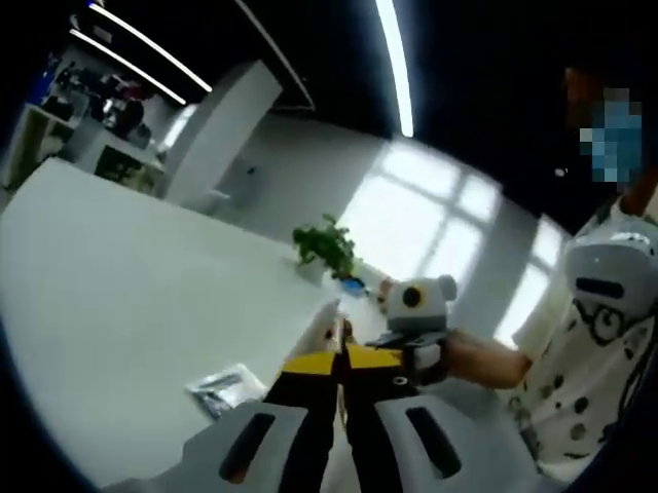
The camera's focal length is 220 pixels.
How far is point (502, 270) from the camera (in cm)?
206.5
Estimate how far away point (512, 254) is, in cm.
204.6
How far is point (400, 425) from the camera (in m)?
0.043
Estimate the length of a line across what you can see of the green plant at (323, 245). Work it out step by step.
Actual span ≈ 33.2 cm
Opposite edges: (295, 245), (354, 245)
Span in the image = 354 − 295 = 59 px
